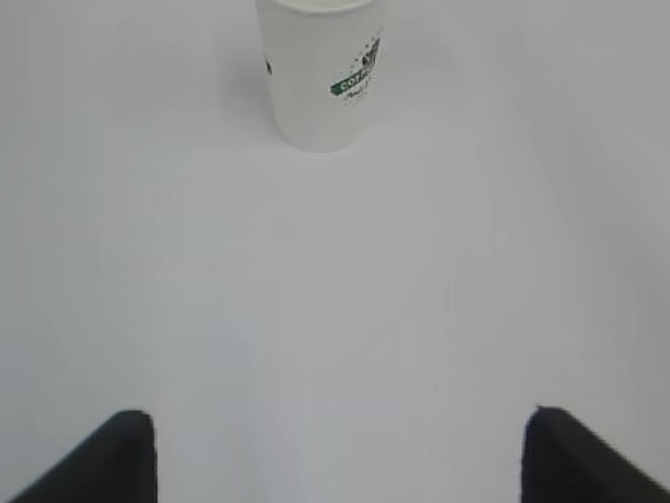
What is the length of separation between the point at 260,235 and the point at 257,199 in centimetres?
3.0

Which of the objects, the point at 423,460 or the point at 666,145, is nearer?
the point at 423,460

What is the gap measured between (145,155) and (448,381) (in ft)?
0.805

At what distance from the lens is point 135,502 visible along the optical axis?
104 millimetres

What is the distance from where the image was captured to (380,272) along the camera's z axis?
17.48 inches

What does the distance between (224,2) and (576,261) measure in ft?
1.119

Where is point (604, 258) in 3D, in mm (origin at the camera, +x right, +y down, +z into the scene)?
(161, 4, 457)

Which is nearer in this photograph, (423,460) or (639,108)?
(423,460)

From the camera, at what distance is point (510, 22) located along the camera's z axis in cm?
60.2

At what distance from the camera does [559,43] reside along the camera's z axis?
0.586 m

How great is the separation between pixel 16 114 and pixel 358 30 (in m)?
0.246

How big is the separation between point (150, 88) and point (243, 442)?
0.915 ft

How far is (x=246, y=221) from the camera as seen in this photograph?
0.464 metres

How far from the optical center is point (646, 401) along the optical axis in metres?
0.395

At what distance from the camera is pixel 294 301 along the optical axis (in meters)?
0.428

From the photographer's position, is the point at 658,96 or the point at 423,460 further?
the point at 658,96

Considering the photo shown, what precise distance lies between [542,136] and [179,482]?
12.96 inches

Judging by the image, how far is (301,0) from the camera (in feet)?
1.592

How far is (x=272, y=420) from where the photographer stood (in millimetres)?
380

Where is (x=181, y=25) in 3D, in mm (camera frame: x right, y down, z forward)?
(-117, -172, 583)

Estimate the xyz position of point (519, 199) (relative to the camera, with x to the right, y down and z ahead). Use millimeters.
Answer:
(117, -33, 485)
